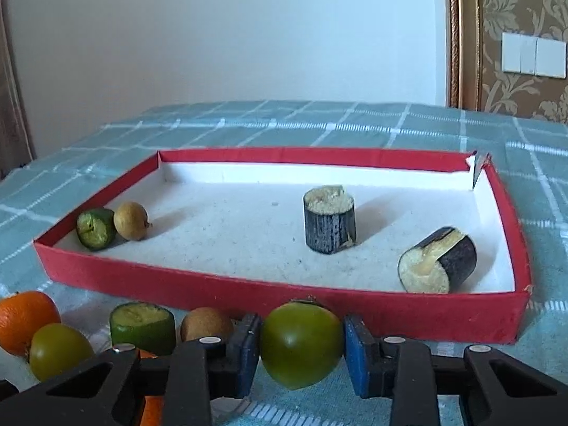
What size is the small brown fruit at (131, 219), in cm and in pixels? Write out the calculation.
Real size ≈ 3.0 cm
Edge pixels: (131, 201), (131, 240)
Size in the image = 240 − 201 = 39 px
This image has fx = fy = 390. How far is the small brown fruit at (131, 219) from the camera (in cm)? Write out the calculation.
Distance from the camera = focal length × real size ÷ size in the image = 390 × 3.0 ÷ 39 = 30.0 cm
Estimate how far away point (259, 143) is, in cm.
49.2
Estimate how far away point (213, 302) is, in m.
0.20
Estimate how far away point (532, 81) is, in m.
0.74
